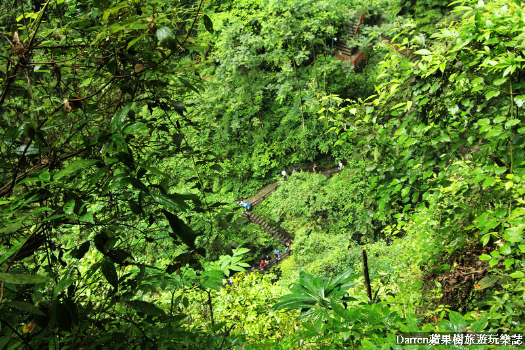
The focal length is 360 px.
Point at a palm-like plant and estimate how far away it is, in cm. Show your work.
Position in the image: (317, 295)
Endpoints: (273, 308), (356, 283)
Apparent span = sqrt((356 - 273)^2 + (308 - 283)^2) = 87 px
Physical span ≈ 60.0 cm
Depth = focal length * physical span / apparent span = 360 * 60.0 / 87 = 248.3 cm
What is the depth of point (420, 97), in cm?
306.9
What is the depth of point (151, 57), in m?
2.544
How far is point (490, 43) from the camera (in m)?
2.818
